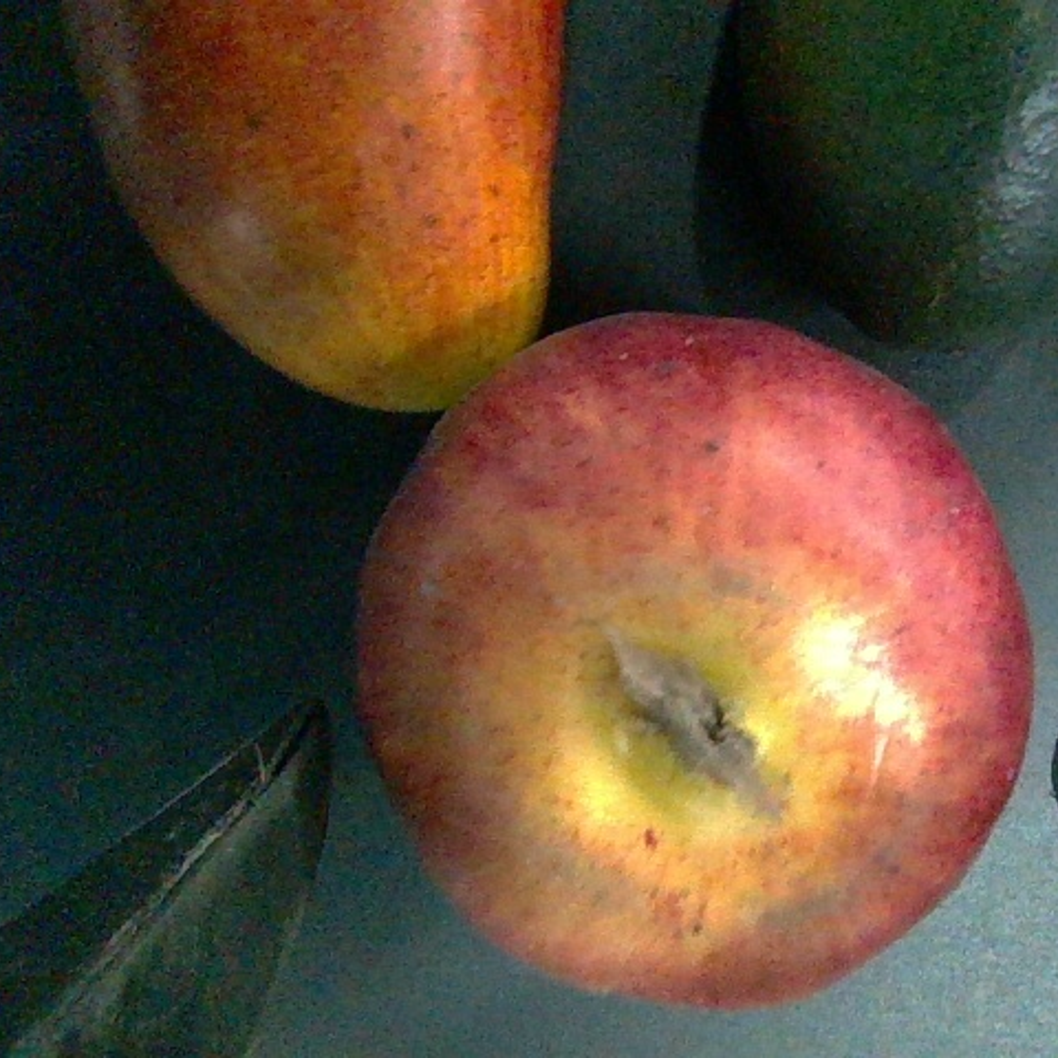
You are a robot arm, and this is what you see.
The true width of the apple is seven centimetres.
Measured from the camera, the orange-red fruit at 344,188 is ten centimetres away.
The dark green fruit at 973,144 has a depth from the camera of ten centimetres.
